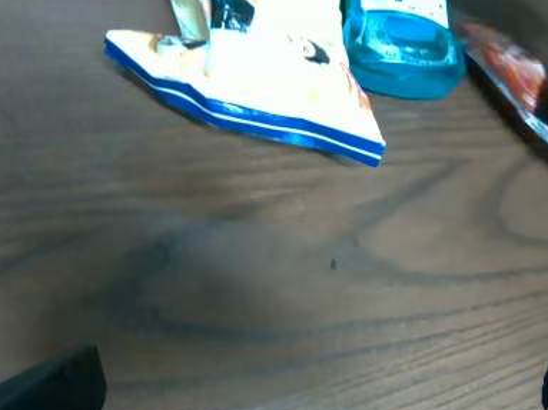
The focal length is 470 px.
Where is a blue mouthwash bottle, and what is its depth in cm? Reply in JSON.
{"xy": [407, 55], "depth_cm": 26.5}
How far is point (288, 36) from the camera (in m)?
0.241
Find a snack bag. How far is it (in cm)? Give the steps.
Location: (251, 72)
Edges: (112, 57), (346, 57)
Size in pixels = 346 − 112 = 234 px
Physical size ≈ 11.8 cm
Depth = focal length × physical size ÷ size in pixels = 470 × 11.8 ÷ 234 = 23.7 cm
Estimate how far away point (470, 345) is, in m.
0.244
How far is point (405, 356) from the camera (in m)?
0.231
